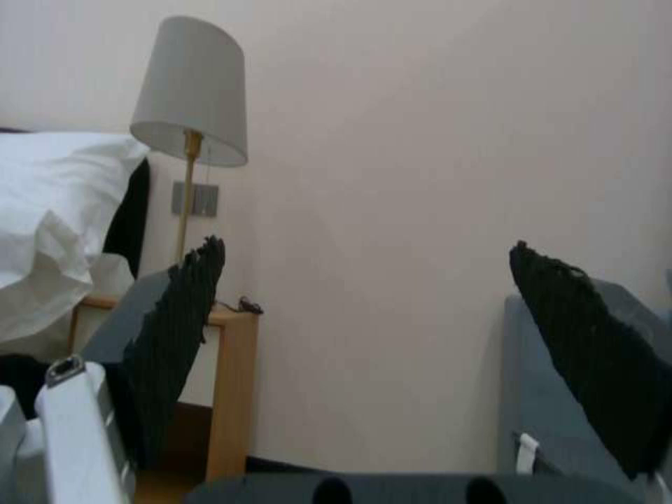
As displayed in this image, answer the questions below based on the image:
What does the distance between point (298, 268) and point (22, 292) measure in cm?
71.0

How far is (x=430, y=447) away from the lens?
3.609ft

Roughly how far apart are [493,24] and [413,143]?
43.1cm

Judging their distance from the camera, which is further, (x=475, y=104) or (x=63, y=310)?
(x=475, y=104)

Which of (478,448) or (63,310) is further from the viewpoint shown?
(478,448)

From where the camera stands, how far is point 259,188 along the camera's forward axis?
47.86 inches

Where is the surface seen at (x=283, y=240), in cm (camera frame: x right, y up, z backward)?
(-18.1, 3.5, -119.5)

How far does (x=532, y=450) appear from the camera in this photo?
757 millimetres

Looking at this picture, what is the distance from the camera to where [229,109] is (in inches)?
35.79

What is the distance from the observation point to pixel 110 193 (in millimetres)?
1063

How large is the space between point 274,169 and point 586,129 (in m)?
1.074

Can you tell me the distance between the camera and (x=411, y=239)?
115.7 cm

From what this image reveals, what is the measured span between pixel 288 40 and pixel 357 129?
362 mm

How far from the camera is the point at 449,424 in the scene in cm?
109.8

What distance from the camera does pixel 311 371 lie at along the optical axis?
115.1 cm

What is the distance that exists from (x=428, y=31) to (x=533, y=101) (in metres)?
0.406

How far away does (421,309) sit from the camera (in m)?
1.135

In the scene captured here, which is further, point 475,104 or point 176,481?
point 475,104

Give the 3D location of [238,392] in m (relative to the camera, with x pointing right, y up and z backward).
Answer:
(-0.270, -0.290, -0.947)

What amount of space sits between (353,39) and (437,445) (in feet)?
3.572

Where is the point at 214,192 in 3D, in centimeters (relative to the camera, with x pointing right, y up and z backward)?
(-43.3, 16.4, -122.0)
